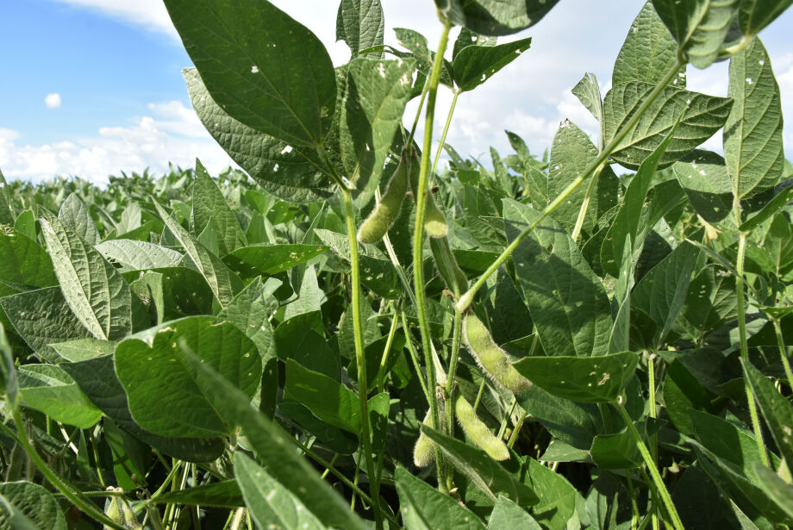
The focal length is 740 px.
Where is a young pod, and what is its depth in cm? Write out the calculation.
Location: (385, 207)
Opposite edges: (366, 242), (408, 164)
Apparent span = sqrt((408 - 366)^2 + (242 - 164)^2) = 89 px
Physical span ≈ 4.4 cm
Distance from the camera = focal length * physical span / apparent span = 740 * 4.4 / 89 = 36.6 cm
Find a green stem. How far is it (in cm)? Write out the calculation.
Location: (420, 240)
Opposite edges: (440, 488), (447, 19)
Apparent span = sqrt((447 - 440)^2 + (488 - 19)^2) = 469 px
Physical span ≈ 21.1 cm
Distance from the camera = focal length * physical span / apparent span = 740 * 21.1 / 469 = 33.3 cm
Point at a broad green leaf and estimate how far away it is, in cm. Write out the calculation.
Location: (753, 122)
Opposite edges: (748, 195), (753, 40)
Apparent span = sqrt((753 - 748)^2 + (195 - 40)^2) = 155 px
Physical span ≈ 9.8 cm
Distance from the camera = focal length * physical span / apparent span = 740 * 9.8 / 155 = 46.8 cm
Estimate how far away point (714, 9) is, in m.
0.304
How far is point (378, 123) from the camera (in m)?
0.351
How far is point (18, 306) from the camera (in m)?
0.413
